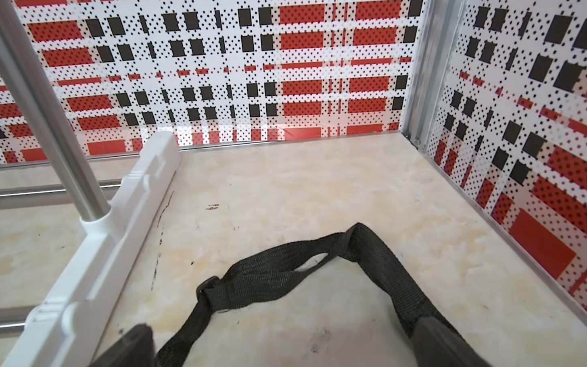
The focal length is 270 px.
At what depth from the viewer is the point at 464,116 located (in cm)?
42.0

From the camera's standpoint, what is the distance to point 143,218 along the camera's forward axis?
284 mm

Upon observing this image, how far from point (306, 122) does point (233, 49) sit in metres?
0.17

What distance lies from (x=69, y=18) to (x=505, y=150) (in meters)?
0.62

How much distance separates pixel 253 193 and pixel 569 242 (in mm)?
344

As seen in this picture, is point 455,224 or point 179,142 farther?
point 179,142

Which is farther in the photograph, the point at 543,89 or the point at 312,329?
the point at 543,89

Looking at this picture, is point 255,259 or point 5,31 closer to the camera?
point 5,31

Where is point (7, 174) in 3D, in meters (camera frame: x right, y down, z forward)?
(-0.448, -0.013, 0.403)

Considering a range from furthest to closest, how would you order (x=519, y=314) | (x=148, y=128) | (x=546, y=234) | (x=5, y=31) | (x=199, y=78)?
(x=148, y=128) → (x=199, y=78) → (x=546, y=234) → (x=519, y=314) → (x=5, y=31)

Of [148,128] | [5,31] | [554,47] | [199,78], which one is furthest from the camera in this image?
[148,128]

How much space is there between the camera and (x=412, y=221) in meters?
0.31

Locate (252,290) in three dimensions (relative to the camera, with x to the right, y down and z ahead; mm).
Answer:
(-35, 85, 227)

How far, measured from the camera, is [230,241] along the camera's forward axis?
0.952 feet

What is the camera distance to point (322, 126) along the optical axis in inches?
20.16

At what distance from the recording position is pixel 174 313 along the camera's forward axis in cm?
22.6

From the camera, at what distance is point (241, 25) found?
420 millimetres

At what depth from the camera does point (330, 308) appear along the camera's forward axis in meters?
0.23

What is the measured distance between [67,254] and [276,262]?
22.9 centimetres

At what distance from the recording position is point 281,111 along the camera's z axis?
49.8 cm

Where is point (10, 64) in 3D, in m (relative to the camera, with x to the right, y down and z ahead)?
(-0.178, -0.069, 0.164)

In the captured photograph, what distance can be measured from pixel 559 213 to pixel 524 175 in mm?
53

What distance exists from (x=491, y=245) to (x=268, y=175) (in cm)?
26.7
